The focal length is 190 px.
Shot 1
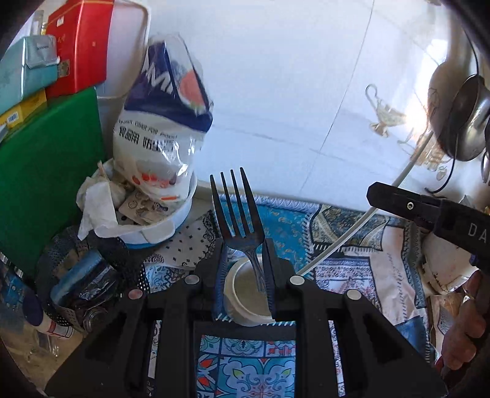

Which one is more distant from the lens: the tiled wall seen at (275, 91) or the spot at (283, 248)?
The spot at (283, 248)
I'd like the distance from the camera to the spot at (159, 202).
256 mm
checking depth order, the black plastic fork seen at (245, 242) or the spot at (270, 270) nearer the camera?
The spot at (270, 270)
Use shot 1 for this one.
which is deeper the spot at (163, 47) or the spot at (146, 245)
The spot at (146, 245)
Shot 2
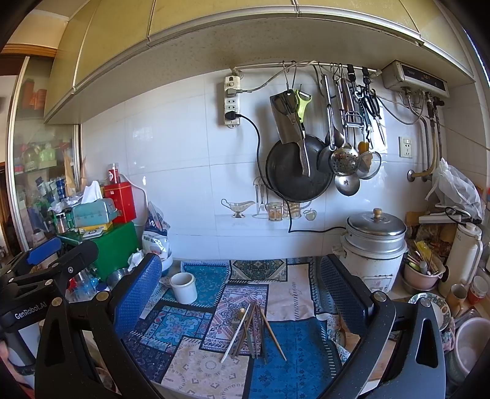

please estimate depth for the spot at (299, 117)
538 mm
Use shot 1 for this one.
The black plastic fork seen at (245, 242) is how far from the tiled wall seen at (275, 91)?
238 mm
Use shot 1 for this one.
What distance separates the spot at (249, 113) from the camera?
283 mm
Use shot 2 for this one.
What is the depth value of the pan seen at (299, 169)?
579 mm
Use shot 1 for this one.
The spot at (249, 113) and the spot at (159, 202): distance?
198 mm
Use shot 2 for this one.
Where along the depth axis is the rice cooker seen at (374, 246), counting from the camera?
442 mm
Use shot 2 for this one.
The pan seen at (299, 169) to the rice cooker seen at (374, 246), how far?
340 mm
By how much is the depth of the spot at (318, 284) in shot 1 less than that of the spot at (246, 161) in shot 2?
373 mm
